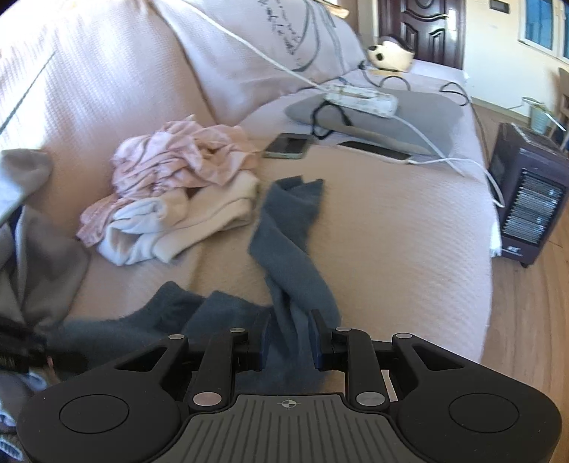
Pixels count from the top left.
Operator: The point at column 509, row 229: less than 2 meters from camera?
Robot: Yes.
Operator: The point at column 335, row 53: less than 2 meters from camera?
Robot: Yes.
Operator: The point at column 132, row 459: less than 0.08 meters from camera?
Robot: Yes.
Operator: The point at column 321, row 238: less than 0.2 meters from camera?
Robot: No.
